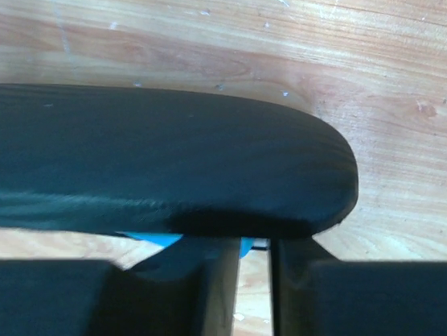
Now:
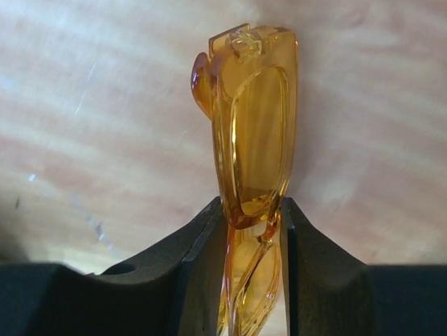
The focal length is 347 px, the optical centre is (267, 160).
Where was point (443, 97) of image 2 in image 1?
out of view
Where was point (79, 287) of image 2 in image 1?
on the gripper
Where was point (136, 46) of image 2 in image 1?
out of view
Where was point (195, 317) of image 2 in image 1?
on the gripper
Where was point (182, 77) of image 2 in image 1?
out of view
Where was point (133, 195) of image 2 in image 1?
[373, 97]
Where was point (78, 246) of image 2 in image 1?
hidden
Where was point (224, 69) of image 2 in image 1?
out of view
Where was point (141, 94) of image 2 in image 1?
out of view
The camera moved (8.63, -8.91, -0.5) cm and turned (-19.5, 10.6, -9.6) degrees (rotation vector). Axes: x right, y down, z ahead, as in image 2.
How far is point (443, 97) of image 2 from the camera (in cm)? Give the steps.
In image 1: out of view, so can't triangulate
Estimated depth ~ 13.2 cm
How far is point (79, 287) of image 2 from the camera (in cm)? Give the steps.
In image 1: it moves with the camera, so can't triangulate
Estimated depth ~ 3.8 cm
